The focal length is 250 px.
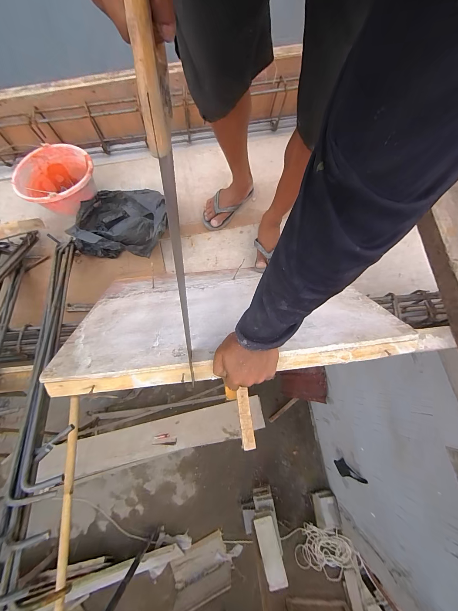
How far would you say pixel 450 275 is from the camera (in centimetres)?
52.9

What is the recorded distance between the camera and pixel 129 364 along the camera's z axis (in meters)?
0.445

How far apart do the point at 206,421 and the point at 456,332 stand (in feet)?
6.977

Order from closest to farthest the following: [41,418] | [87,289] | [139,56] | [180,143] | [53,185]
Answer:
[139,56]
[41,418]
[87,289]
[53,185]
[180,143]

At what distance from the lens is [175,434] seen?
2.220m

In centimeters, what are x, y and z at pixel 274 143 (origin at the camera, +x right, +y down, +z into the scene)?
(17.9, -63.7, 96.9)

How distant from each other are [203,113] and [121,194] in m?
0.493

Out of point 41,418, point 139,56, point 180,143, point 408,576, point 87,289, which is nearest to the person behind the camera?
point 139,56

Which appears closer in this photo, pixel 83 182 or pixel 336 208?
pixel 336 208

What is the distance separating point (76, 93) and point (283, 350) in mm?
1066

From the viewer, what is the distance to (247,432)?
75.2cm

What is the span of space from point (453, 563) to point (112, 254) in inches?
89.85

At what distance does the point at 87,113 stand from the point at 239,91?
611mm

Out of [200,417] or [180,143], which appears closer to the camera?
[180,143]

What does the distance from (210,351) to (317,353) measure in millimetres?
200

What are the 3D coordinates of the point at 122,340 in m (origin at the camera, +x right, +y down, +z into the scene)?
(-0.224, 0.073, 0.516)

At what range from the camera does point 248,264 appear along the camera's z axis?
832 millimetres

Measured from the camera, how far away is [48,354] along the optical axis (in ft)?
1.731

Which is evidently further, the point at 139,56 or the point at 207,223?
the point at 207,223

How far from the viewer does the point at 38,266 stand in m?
0.825

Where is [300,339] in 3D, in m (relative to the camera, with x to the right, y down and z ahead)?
(0.137, 0.065, 0.469)

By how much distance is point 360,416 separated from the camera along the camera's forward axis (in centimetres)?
205.9

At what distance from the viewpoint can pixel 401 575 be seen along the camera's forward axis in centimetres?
175.4
